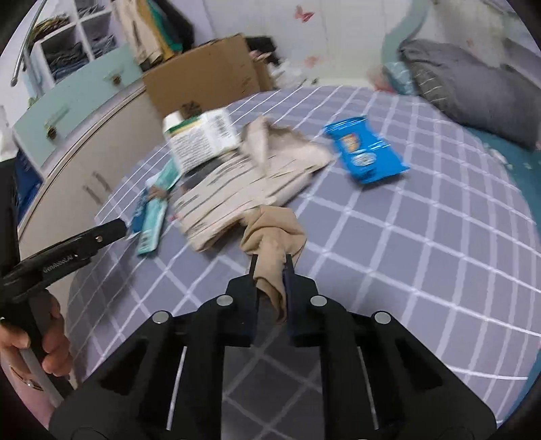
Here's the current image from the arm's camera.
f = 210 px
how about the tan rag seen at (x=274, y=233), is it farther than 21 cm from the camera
no
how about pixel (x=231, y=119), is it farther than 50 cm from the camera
no
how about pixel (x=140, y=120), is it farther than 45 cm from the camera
yes
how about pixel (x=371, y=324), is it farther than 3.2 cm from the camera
yes
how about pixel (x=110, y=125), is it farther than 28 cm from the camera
yes
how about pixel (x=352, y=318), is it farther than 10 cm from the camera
no
